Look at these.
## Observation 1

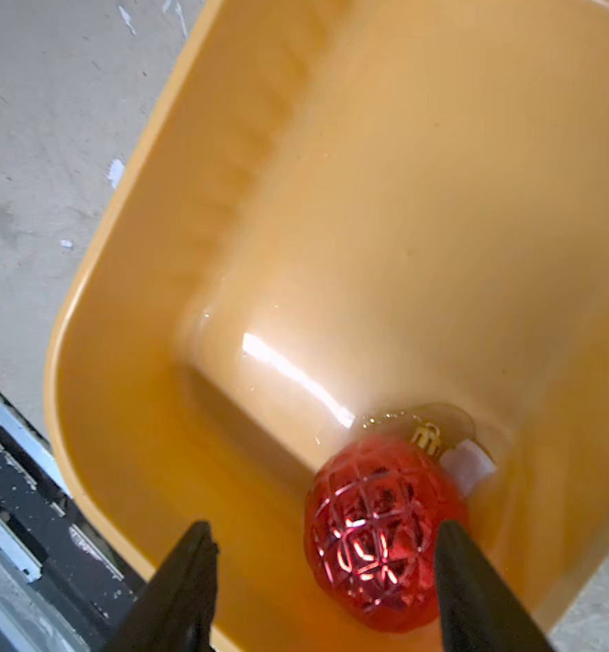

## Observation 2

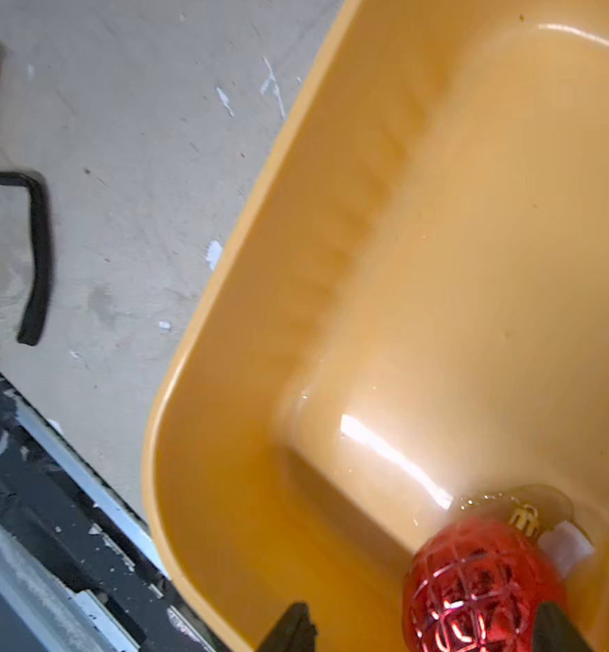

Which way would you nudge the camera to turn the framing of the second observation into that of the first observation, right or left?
right

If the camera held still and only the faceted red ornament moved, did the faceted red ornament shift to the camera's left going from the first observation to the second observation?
no

